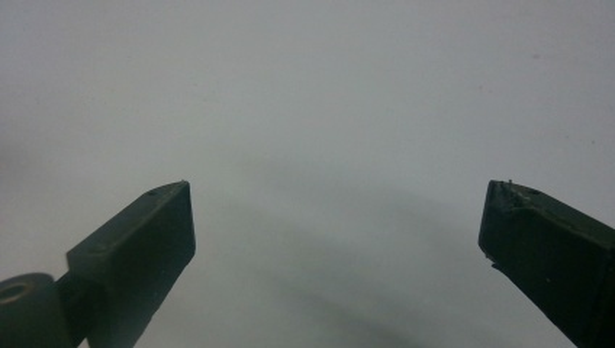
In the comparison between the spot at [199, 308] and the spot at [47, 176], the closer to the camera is the spot at [199, 308].
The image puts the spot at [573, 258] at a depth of 6.4 centimeters.
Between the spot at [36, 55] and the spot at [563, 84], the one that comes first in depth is the spot at [563, 84].
